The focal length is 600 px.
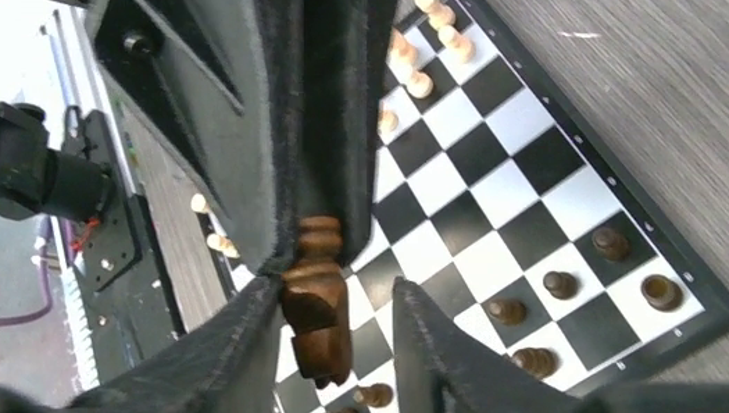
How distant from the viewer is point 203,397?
0.073 m

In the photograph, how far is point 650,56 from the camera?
0.354 m

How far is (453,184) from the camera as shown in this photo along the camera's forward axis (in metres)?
0.382

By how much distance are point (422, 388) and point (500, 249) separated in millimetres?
285

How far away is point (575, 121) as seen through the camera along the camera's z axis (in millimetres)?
353

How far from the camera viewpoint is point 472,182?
375 millimetres

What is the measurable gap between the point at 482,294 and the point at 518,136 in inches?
3.83

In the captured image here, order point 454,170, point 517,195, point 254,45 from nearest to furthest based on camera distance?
point 254,45 < point 517,195 < point 454,170

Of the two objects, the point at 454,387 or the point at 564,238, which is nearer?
the point at 454,387

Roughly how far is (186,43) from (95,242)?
503 mm

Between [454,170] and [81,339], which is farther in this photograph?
[81,339]

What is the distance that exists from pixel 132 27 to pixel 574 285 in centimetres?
25.9

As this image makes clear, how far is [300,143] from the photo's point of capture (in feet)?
0.438

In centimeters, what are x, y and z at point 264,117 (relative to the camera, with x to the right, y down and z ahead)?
(-2.1, -1.9, 12.9)

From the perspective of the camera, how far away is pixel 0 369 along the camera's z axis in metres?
0.630

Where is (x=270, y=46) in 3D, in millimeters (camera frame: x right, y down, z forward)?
(-20, -34, 127)

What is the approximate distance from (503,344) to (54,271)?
0.490 metres

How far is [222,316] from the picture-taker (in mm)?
110

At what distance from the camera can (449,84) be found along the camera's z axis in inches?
15.83

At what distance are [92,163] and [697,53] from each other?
0.519 m

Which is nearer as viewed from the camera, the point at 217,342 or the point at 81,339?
the point at 217,342

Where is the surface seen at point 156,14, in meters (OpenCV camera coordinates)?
(-0.050, -0.046, 0.143)

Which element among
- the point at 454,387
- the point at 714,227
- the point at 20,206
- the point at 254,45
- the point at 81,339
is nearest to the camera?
the point at 454,387
